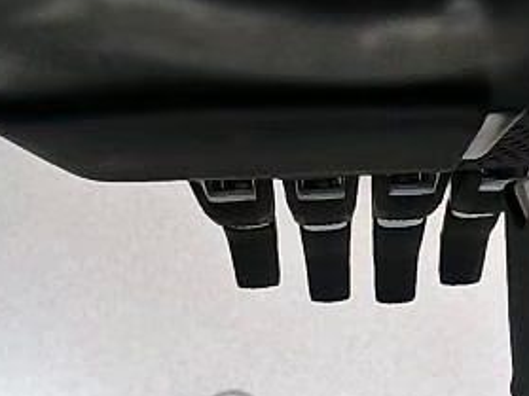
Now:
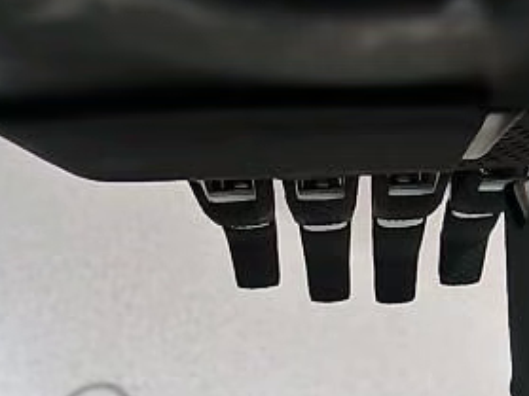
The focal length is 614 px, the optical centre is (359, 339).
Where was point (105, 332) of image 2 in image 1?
[145, 317]
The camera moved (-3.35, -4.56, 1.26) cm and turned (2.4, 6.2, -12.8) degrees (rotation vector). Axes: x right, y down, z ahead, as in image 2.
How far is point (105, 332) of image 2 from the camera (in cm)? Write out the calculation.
Match in image 1: (145, 317)
Lens distortion: small
Without the rotation = (145, 317) rotated by (-2.4, -6.2, 12.8) degrees = (76, 286)
Disparity in y = 286 − 332 = -46 px
Pixels from centre = 286 − 339 = -53 px
Depth = (focal length × move down − pixels from centre × move ahead) / disparity = (614 × (-4.56) − (-53) × 1.26) / (-46) = (-2799.84 − (-66.78)) / (-46) = -2733.06 / (-46) = 59.4 cm
